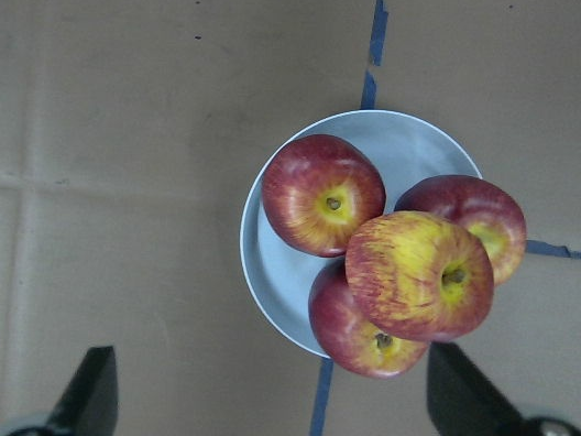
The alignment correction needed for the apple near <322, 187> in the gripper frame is 4.1 cm to the right and 3.4 cm up.
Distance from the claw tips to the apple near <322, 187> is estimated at 15.6 cm.
